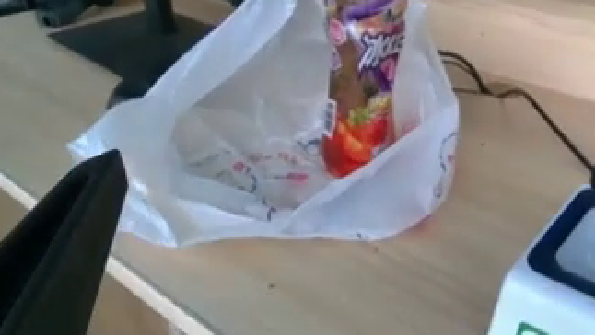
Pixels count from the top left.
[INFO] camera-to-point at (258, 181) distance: 511mm
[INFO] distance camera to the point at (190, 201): 448mm
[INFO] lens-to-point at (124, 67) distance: 757mm
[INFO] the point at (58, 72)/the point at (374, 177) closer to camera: the point at (374, 177)
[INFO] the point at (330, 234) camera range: 426mm
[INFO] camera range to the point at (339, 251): 436mm
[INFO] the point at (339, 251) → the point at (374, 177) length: 64mm
